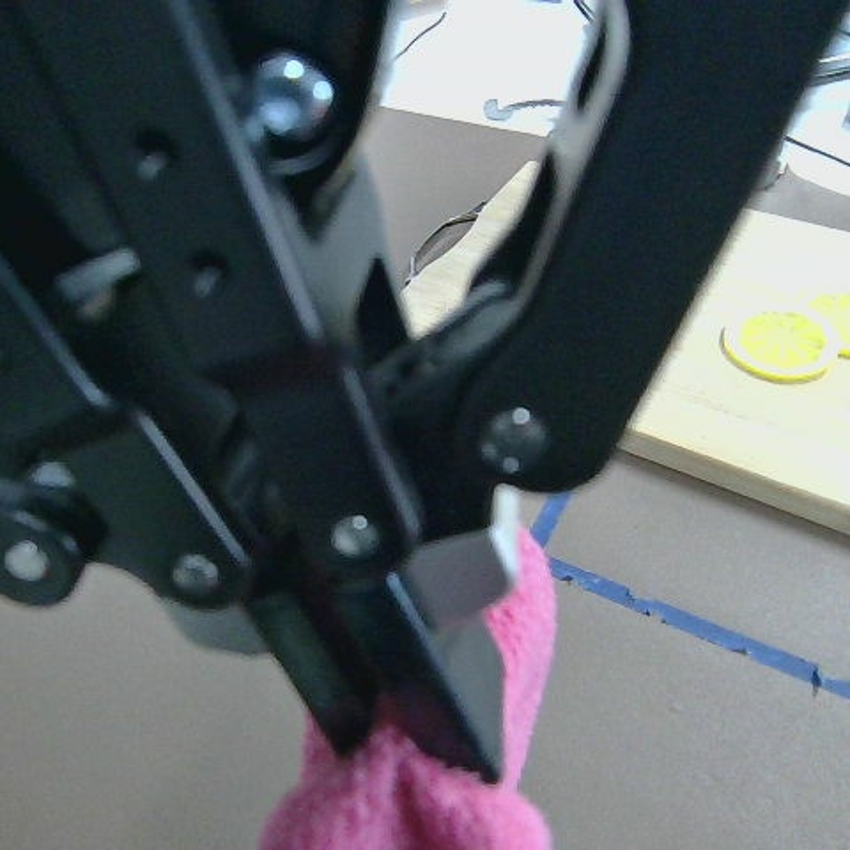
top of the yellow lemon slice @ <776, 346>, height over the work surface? Its top is 2.3 centimetres up.
